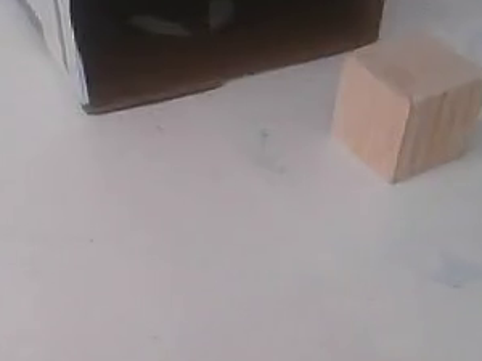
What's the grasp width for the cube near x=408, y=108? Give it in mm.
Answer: Roughly 89 mm.
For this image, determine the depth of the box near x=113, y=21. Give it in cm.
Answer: It's 52.1 cm away.
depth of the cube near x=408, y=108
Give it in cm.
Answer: 45.0 cm, roughly.
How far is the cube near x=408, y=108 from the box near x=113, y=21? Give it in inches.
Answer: The distance is about 7.8 in.
